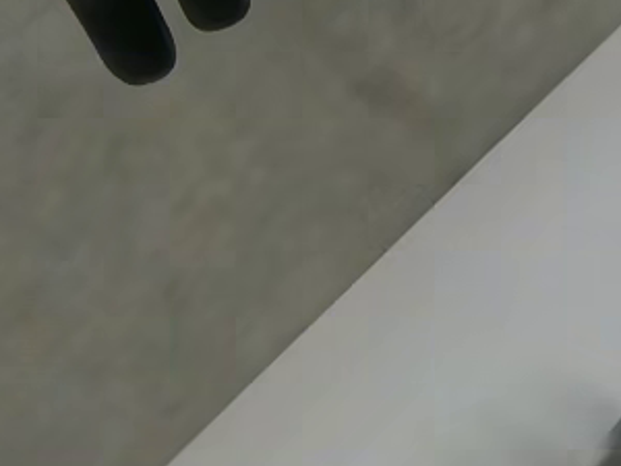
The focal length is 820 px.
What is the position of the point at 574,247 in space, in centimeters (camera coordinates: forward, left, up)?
(43.3, -14.5, -0.8)

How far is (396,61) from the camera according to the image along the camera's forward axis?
0.690 meters

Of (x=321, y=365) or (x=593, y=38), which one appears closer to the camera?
(x=321, y=365)

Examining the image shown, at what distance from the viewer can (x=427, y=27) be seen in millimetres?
692

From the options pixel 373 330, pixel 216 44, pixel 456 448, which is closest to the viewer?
pixel 456 448

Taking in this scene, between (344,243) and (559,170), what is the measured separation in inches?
8.55

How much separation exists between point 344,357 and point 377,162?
196mm

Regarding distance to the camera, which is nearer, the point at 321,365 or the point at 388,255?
the point at 321,365

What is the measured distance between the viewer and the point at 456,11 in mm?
695

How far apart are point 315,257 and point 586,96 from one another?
0.260 metres

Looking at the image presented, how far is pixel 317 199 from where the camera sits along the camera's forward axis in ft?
2.262

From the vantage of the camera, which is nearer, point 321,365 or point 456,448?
point 456,448

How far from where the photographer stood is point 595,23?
0.721 meters

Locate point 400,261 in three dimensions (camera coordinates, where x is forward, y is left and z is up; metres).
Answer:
(0.649, -0.073, -0.023)

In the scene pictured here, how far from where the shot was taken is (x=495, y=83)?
70.9 cm

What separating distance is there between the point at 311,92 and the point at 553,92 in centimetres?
21.8

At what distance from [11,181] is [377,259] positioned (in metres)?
0.291

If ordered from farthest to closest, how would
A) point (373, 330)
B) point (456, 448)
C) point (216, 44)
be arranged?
1. point (216, 44)
2. point (373, 330)
3. point (456, 448)

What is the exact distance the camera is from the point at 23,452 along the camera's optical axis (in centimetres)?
66.6

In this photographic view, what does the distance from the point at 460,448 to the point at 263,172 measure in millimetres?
362

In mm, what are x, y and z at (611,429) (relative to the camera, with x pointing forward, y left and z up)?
(294, -113, -75)

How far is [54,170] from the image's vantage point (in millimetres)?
649

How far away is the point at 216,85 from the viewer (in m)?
0.665
